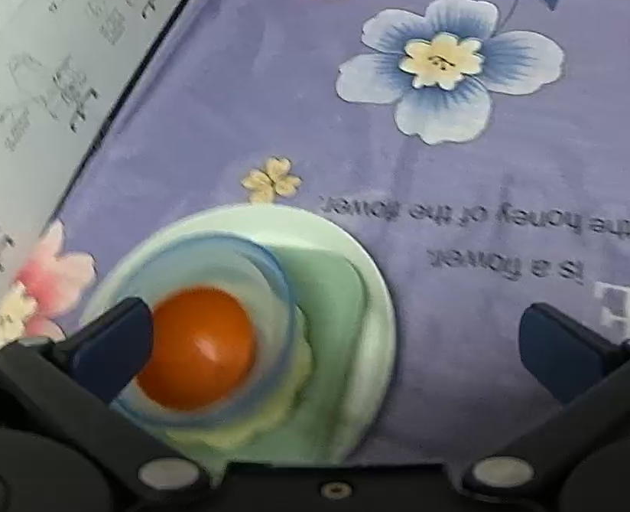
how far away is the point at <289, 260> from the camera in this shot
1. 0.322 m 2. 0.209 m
1.

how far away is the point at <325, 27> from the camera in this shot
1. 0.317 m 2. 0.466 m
2.

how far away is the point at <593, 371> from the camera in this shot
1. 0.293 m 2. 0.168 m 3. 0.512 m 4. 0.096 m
4.

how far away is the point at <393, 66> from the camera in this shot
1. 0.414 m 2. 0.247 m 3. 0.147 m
1.

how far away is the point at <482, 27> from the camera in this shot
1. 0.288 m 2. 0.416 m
2.

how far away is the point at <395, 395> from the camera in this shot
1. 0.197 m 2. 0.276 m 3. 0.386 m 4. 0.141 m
2.

